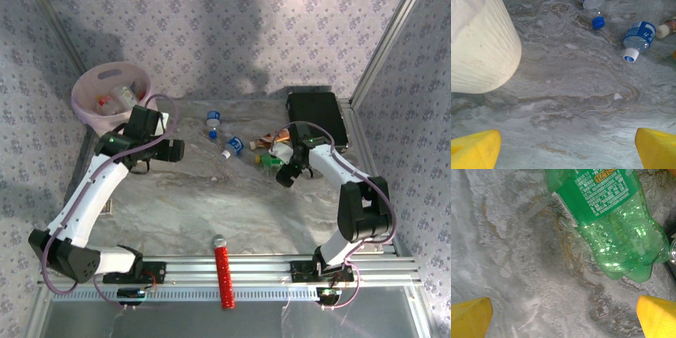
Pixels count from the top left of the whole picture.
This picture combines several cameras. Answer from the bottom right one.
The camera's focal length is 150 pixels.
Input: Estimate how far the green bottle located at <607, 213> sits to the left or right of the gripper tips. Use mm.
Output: right by 29
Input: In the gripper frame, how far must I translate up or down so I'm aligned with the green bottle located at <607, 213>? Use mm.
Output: up by 50
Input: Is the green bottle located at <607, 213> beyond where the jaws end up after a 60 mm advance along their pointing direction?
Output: No
